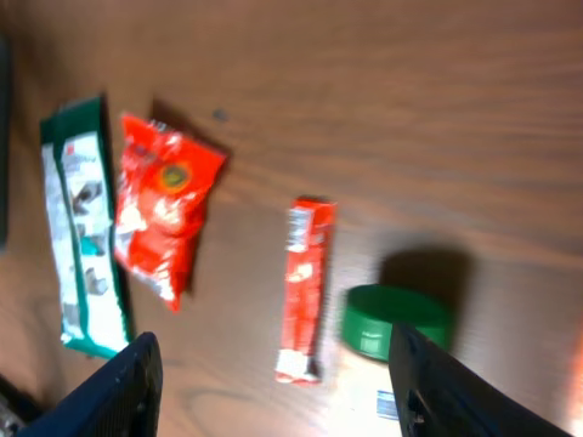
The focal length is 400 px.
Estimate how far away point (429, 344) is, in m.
0.079
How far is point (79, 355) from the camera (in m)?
0.519
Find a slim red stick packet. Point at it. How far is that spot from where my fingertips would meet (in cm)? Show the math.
Where the fingertips would meet: pixel (265, 361), depth ≈ 9.5 cm
Slim red stick packet: pixel (311, 213), depth ≈ 30.2 cm
Ahead = object depth - fingertip depth = 30.2 - 9.5 = 20.7 cm
Right of the fingertips ≈ 3.5 cm
Down from the fingertips ≈ -3.8 cm
Straight-line distance = √(ahead² + right² + down²) = √(20.7² + 3.5² + (-3.8)²) = 21.3 cm
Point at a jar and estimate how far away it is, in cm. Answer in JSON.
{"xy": [381, 305], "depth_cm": 24.5}
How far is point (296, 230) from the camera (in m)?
0.307
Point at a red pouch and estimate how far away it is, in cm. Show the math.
Position in the image: (170, 165)
Opposite edges: (132, 272), (176, 131)
Apparent size = √((176 - 132)² + (272 - 131)²) = 148 px
Real size ≈ 14.3 cm
Distance = focal length × real size / apparent size = 400 × 14.3 / 148 = 38.6 cm
